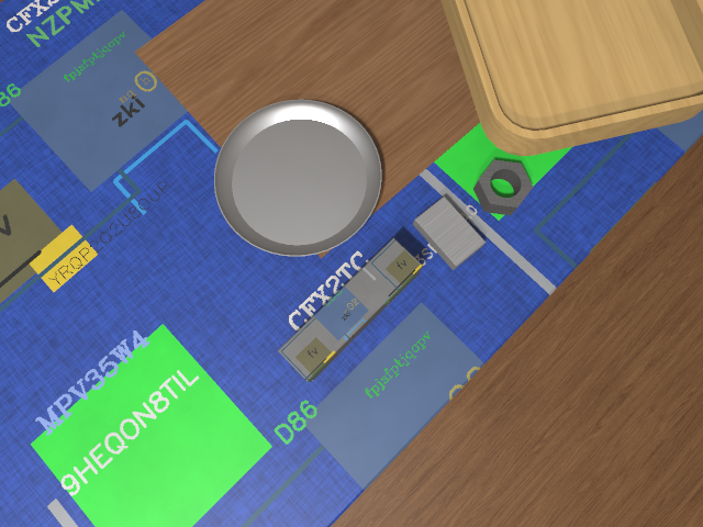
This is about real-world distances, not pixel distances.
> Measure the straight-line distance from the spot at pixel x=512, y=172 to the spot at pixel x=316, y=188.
16 centimeters.
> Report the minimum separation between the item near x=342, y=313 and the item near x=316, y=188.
3 centimeters.
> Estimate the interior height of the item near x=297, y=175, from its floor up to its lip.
1 centimeter.
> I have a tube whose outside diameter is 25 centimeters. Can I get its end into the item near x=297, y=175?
No.
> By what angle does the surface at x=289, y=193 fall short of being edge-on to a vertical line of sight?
90 deg.
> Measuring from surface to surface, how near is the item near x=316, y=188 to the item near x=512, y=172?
8 centimeters.
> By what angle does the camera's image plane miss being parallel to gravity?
77 deg.
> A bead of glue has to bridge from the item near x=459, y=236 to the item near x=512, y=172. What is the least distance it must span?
2 centimeters.
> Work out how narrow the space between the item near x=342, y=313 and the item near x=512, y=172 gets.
8 centimeters.
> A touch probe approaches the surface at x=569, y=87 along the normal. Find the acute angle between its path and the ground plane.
90 deg.
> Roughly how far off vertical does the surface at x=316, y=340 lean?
90 deg.
